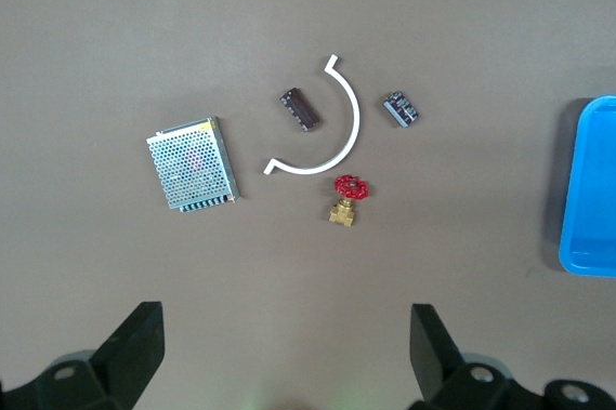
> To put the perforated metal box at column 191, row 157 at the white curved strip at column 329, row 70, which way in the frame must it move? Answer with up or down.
Up
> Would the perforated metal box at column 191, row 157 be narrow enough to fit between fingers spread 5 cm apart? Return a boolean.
False
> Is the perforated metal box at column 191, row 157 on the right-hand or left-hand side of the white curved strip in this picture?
Left
